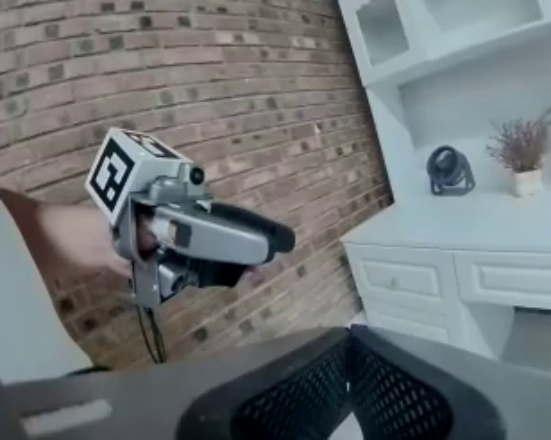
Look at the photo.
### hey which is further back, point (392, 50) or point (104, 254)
point (392, 50)

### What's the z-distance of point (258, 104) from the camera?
~34.3in

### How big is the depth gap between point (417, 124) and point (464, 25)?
~13.9in

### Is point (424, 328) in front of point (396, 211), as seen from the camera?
yes

